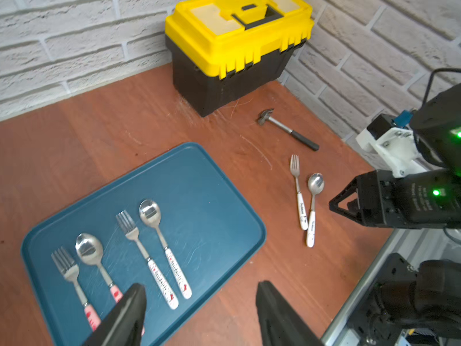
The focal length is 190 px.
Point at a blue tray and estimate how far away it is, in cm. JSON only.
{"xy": [213, 229], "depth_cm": 39.2}
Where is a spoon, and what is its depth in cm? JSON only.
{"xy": [150, 212], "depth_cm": 36.3}
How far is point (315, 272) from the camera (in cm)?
39.1
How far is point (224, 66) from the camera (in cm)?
40.2
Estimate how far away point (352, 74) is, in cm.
52.3
